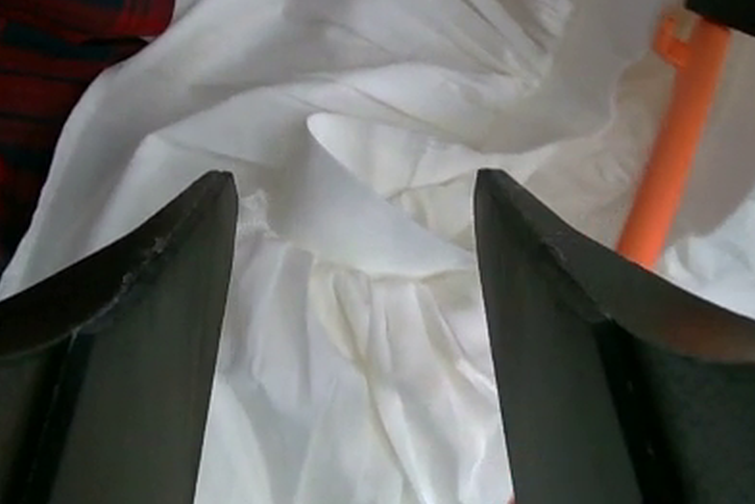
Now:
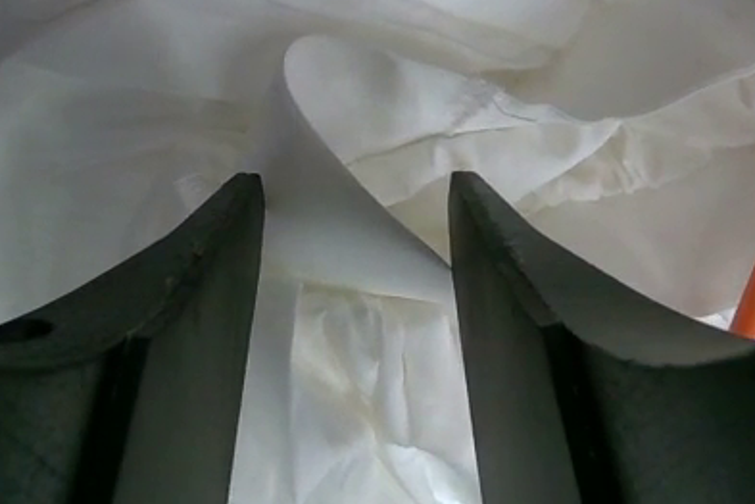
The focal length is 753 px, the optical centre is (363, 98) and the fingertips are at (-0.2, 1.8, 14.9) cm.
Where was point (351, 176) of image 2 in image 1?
[352, 189]
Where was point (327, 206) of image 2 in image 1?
[335, 208]
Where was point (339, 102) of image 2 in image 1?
[341, 145]
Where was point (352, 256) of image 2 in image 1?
[350, 239]
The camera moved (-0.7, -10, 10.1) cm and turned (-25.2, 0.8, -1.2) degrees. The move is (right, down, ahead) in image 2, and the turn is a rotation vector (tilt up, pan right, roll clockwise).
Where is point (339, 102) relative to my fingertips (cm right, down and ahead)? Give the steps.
Match in image 1: (341, 145)
Lens distortion: small
Without the rotation = (341, 145) rotated by (25.2, -0.8, 1.2) degrees = (331, -201)
Shift in y = -201 - 102 = -303 px
Pixels from centre = -201 - 98 = -299 px
Depth = (focal length × move down - pixels from centre × move ahead) / shift = (753 × (-10) - (-299) × 10.1) / (-303) = (-7530 - (-3019.9)) / (-303) = -4510.1 / (-303) = 14.9 cm
Right of the camera = (x - centre x) × depth / focal length = (339 - 363) × 14.9 / 753 = -0.5 cm
Down from the camera = (y - centre y) × depth / focal length = (102 - 98) × 14.9 / 753 = 0.1 cm
Offset = (right, down, depth) - fingertips = (-0.5, 0.1, 14.9) - (-0.2, 1.8, 14.9) = (-0.3, -1.7, 0.0) cm
Between the fingers? maybe
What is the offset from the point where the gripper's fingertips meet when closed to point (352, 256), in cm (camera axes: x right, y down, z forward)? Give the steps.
Match in image 1: (350, 239)
Lens distortion: small
Without the rotation = (350, 239) rotated by (25.2, -0.8, 1.2) degrees = (340, -98)
Shift in y = -98 - 256 = -354 px
Pixels from centre = -98 - 98 = -196 px
Depth = (focal length × move down - pixels from centre × move ahead) / shift = (753 × (-10) - (-196) × 10.1) / (-354) = (-7530 - (-1979.6)) / (-354) = -5550.4 / (-354) = 15.7 cm
Right of the camera = (x - centre x) × depth / focal length = (352 - 363) × 15.7 / 753 = -0.2 cm
Down from the camera = (y - centre y) × depth / focal length = (256 - 98) × 15.7 / 753 = 3.3 cm
Offset = (right, down, depth) - fingertips = (-0.2, 3.3, 15.7) - (-0.2, 1.8, 14.9) = (0.0, 1.5, 0.8) cm
Between the fingers? maybe
